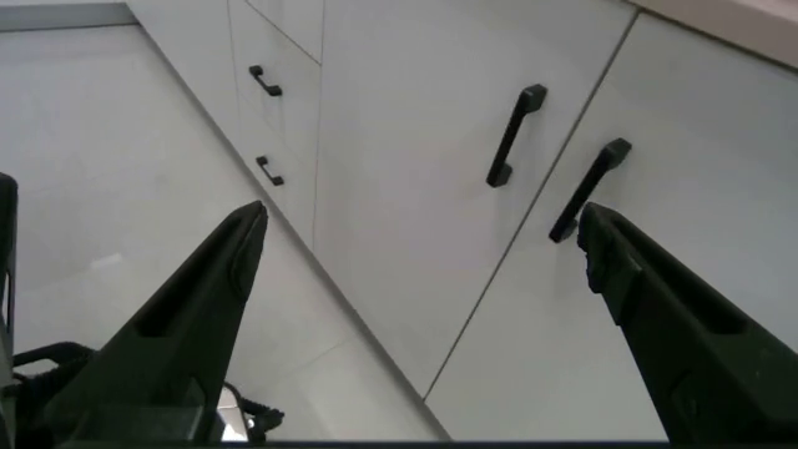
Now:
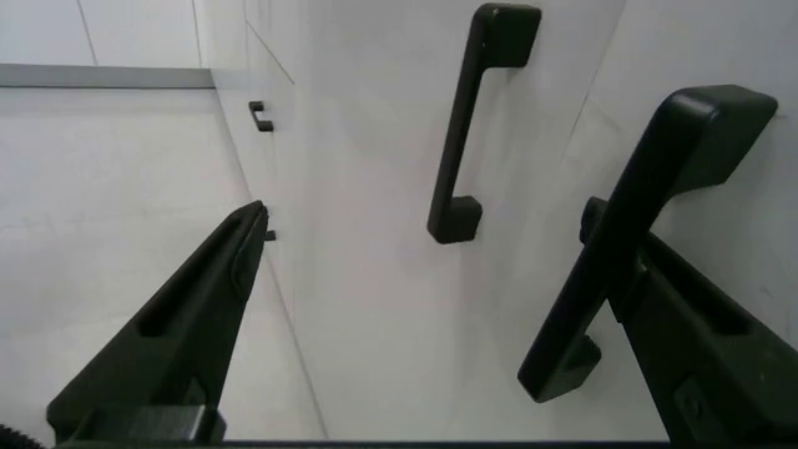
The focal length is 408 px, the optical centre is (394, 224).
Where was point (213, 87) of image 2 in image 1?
[136, 23]
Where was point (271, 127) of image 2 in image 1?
[279, 92]
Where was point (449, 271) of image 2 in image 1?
[494, 201]
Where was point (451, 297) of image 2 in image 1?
[495, 213]
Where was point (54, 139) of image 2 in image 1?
out of view
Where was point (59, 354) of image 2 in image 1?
[105, 303]
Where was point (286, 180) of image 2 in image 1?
[301, 136]
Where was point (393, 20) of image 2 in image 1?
[452, 64]
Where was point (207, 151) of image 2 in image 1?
[157, 99]
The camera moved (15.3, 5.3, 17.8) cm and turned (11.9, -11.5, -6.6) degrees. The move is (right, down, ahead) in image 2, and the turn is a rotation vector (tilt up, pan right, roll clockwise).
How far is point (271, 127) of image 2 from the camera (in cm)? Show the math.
Match in image 1: (279, 92)
Lens distortion: small
With the camera's turn undone = (279, 92) rotated by (-11.9, 11.5, 6.6) degrees = (377, 177)
Disparity in x = 377 - 271 = 106 px
Pixels from centre = 377 - 394 = -17 px
Depth = (focal length · move right - pixels from centre · move ahead) / disparity = (408 · 15.3 - (-17) · 17.8) / 106 = (6242.4 - (-302.6)) / 106 = 6545 / 106 = 61.7 cm
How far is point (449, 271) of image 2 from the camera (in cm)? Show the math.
Match in image 1: (494, 201)
Lens distortion: small
With the camera's turn undone = (494, 201) rotated by (-11.9, 11.5, 6.6) degrees = (586, 306)
Disparity in x = 586 - 449 = 137 px
Pixels from centre = 586 - 394 = 192 px
Depth = (focal length · move right - pixels from centre · move ahead) / disparity = (408 · 15.3 - 192 · 17.8) / 137 = (6242.4 - 3417.6) / 137 = 2824.8 / 137 = 20.6 cm
